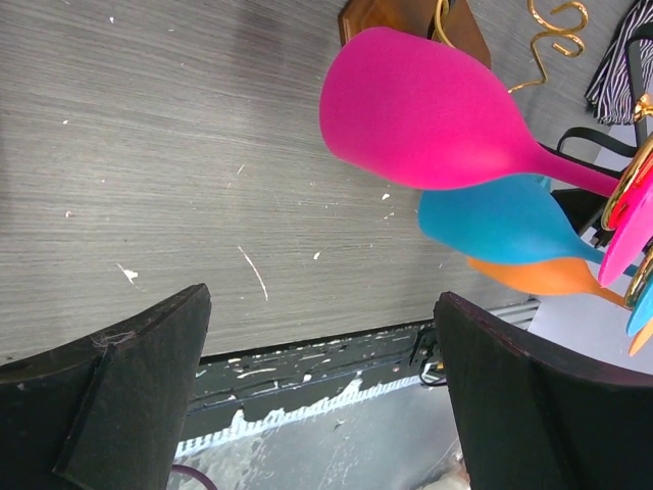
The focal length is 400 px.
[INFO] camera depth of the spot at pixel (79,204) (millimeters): 289
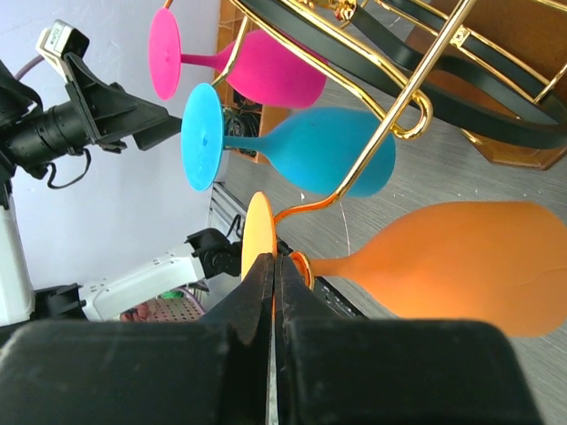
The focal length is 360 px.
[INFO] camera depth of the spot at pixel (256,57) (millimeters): 356
